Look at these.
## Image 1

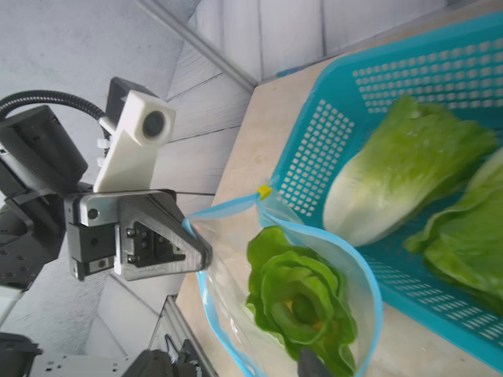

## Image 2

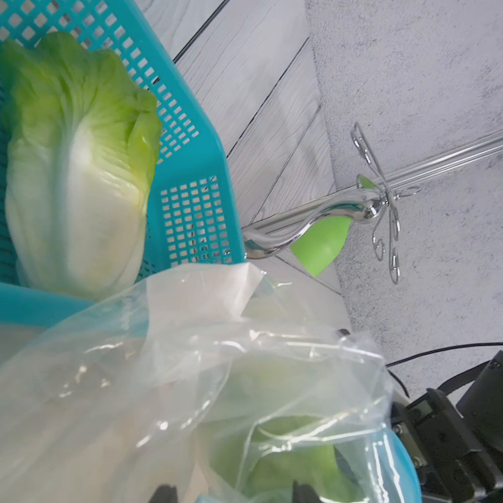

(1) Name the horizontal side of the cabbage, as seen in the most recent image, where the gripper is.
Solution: right
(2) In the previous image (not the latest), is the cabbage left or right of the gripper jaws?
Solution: right
